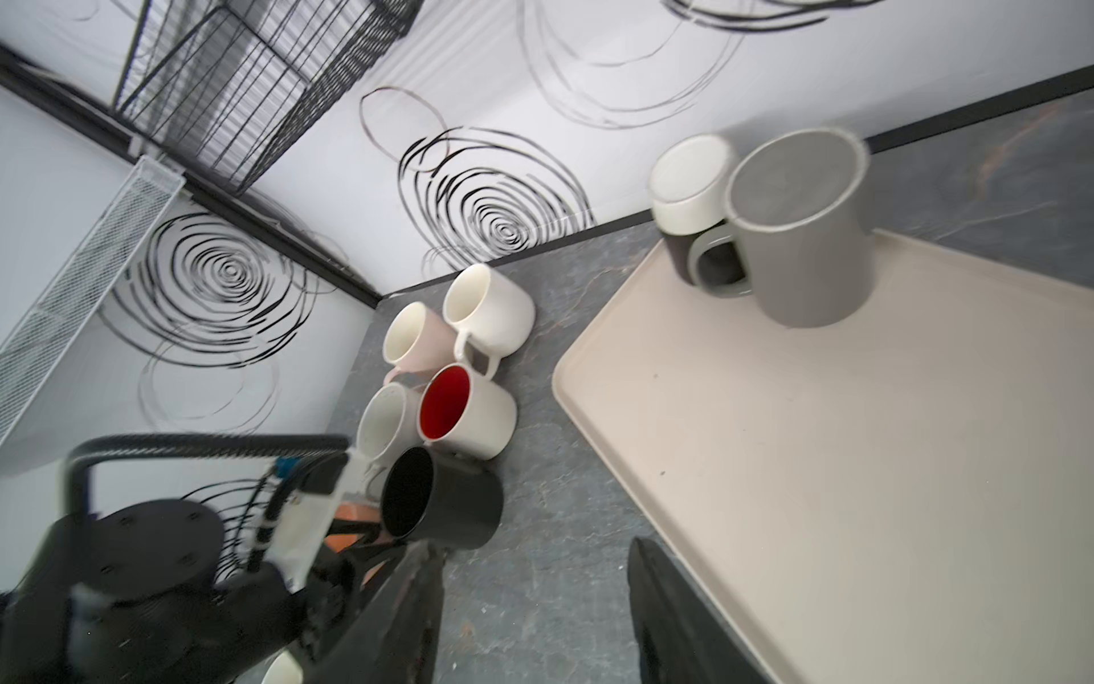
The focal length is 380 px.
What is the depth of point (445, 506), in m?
0.349
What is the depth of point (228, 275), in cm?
69.5
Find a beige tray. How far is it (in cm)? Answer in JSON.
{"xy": [856, 468], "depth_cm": 24.6}
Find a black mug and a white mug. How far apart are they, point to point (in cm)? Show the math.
Black mug: at (442, 500), depth ≈ 34.7 cm
White mug: at (488, 309), depth ≈ 44.3 cm
Gap in the image plane ≈ 17.1 cm
Depth gap = 44.3 - 34.7 = 9.6 cm
Distance = √(gap in the image plane² + depth gap²) = √(17.1² + 9.6²) = 19.6 cm
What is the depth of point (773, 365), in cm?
30.3
